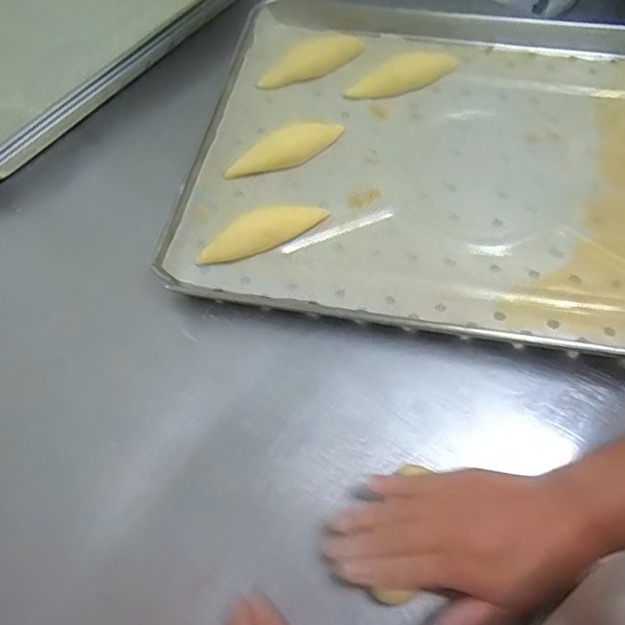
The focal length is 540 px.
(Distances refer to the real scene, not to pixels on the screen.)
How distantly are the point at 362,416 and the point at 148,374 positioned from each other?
18.5cm

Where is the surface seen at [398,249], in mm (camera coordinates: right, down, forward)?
(82, -60, 521)

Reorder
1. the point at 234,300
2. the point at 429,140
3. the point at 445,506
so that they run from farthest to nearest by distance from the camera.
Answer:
1. the point at 429,140
2. the point at 234,300
3. the point at 445,506

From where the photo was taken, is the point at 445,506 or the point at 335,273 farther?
the point at 335,273

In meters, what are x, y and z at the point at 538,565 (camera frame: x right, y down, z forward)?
(0.135, 0.151, 0.324)

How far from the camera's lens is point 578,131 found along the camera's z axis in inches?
22.73

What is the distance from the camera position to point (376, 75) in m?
0.620

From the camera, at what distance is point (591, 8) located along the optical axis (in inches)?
53.35

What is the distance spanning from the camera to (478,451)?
0.428 metres

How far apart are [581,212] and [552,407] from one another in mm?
204

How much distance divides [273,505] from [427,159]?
377 millimetres

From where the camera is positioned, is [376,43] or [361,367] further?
[376,43]

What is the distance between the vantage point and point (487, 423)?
440 mm

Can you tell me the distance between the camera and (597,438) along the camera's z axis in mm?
429

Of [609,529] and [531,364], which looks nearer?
[609,529]

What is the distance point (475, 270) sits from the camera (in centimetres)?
50.2

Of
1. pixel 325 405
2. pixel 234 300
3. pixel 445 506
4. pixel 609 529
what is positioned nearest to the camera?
pixel 609 529

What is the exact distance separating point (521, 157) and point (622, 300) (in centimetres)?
18.6

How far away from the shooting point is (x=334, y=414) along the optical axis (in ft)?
1.463

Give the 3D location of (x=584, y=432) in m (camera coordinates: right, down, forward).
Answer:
(0.215, 0.095, 0.430)

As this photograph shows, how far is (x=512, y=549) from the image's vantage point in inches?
12.99

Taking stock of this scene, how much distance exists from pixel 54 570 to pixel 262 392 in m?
0.202

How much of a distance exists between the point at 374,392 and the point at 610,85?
45.1cm
